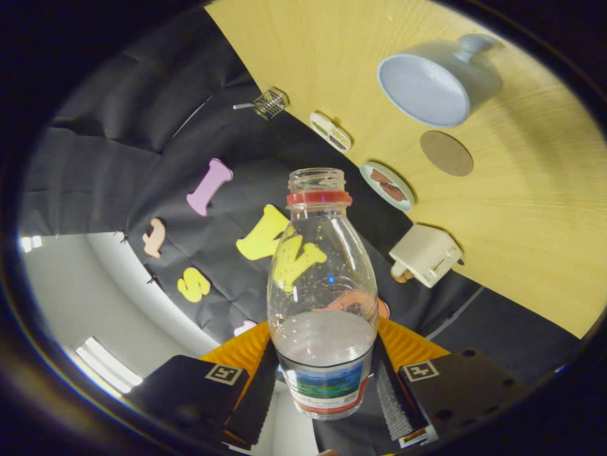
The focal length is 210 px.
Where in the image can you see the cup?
[433, 82]

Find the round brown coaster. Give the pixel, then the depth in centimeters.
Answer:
(446, 153), 24.8 centimeters

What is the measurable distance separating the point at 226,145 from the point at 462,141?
3.079 feet

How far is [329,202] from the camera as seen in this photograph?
9.0 centimetres

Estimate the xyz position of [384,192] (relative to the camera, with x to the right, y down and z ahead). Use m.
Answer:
(0.263, -0.138, 0.637)

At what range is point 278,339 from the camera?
8.8cm

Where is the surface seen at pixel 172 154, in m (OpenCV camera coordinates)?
(-0.759, -0.481, 0.940)

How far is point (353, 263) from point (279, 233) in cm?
81.2

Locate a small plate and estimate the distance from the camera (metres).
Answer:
(387, 185), 0.573 metres

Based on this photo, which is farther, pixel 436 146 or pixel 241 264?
pixel 241 264

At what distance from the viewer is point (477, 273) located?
1.774 ft

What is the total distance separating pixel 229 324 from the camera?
42.38 inches

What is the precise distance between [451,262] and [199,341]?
1.735 meters

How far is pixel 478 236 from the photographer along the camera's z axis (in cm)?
37.5

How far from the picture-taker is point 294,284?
3.36 inches

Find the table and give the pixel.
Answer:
[518, 240]

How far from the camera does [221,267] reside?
100.3 cm

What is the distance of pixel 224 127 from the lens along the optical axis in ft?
2.792

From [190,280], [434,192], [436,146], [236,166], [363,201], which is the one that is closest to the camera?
[436,146]

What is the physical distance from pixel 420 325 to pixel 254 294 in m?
0.874

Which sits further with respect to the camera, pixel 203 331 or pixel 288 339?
pixel 203 331

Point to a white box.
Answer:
(425, 254)
